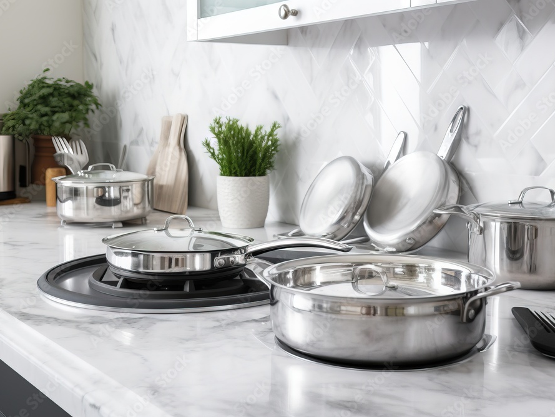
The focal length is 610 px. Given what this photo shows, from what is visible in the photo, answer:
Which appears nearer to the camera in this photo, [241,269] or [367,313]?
[367,313]

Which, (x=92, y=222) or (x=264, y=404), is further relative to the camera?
(x=92, y=222)

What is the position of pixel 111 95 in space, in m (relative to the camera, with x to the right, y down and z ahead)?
(-0.67, -0.45, 2.45)

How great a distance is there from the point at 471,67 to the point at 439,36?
10 cm

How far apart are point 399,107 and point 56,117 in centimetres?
133

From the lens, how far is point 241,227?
159 centimetres

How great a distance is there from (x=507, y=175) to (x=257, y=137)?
656mm

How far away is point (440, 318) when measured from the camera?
0.61 m

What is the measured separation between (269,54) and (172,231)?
0.81 m

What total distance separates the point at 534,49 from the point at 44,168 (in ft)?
5.78

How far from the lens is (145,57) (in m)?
2.20

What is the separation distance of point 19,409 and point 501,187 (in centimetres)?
91

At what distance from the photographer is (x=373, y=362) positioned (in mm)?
617

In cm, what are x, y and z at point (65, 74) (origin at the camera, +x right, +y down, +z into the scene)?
(-89, -56, 257)

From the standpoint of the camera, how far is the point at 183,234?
1.03 meters

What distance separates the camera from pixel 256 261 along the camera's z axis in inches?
37.3

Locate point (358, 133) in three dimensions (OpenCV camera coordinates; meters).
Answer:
(0.19, -0.18, 1.45)

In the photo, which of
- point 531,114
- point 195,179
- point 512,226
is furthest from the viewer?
point 195,179

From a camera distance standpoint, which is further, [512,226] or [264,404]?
[512,226]

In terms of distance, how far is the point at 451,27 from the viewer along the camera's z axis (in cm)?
123

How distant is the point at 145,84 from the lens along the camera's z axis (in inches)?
87.3

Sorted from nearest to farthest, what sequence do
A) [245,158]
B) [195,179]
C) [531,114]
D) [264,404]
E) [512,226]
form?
[264,404], [512,226], [531,114], [245,158], [195,179]

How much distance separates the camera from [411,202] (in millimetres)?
1239
